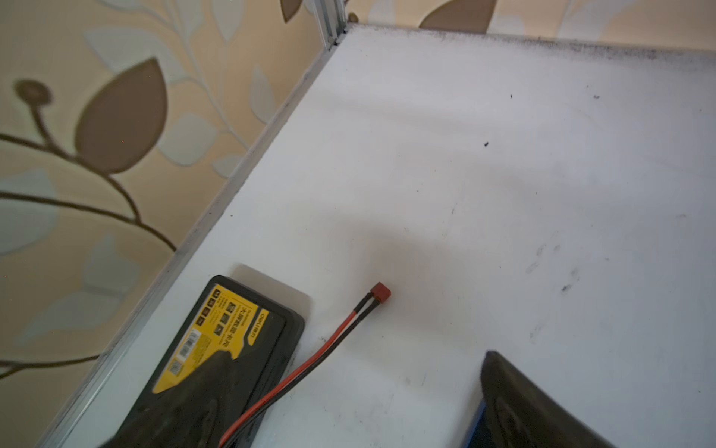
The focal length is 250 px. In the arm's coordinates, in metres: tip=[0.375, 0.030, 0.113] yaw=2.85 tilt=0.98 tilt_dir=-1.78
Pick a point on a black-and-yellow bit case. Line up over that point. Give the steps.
Black-and-yellow bit case: pixel (217, 341)
Spot straight below the gripper: (375, 369)
Error right in the image: about -0.116 m
Error up in the image: about 0.017 m
Image right, in the arm's axes = (cos(yaw), sin(yaw)) = (cos(2.85), sin(2.85)) = (-0.958, 0.287)
Image up, in the arm's axes = (-sin(yaw), cos(yaw)) = (-0.287, -0.958)
Move = error right * image right + error up * image up = -0.116 * (-0.958, 0.287) + 0.017 * (-0.287, -0.958) = (0.106, -0.050) m
Goal = tip + move = (0.375, 0.030) + (0.106, -0.050) = (0.481, -0.020) m
Length of the move = sqrt(0.106^2 + (-0.050)^2) = 0.117 m
Lined up to begin with (within 0.02 m)? 0.117 >= 0.02, so no
